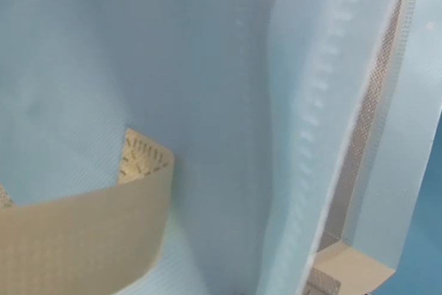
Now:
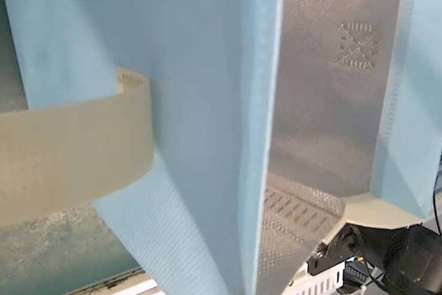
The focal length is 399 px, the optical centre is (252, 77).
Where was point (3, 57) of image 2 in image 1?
out of view
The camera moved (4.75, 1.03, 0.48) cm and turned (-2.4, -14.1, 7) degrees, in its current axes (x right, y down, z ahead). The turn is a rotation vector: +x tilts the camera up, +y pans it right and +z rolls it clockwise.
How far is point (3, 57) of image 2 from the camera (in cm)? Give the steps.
Match in image 1: out of view, so can't triangulate
Depth ≈ 29.5 cm
